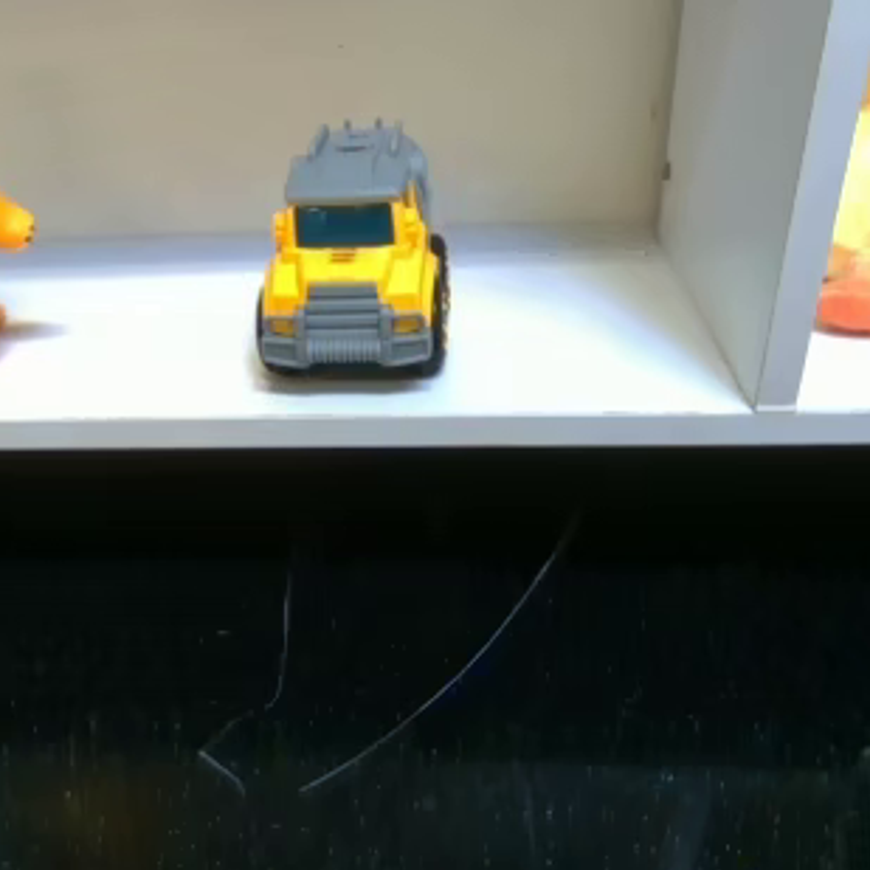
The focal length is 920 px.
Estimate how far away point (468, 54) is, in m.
0.415
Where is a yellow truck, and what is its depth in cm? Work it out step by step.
Location: (353, 257)
Edge pixels: (351, 368), (355, 126)
Size in the image = sqrt((355 - 351)^2 + (368 - 126)^2) = 242 px
Physical size ≈ 8.2 cm
Depth = focal length * physical size / size in the image = 920 * 8.2 / 242 = 31.2 cm
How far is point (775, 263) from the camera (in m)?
0.268
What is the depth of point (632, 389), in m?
0.302
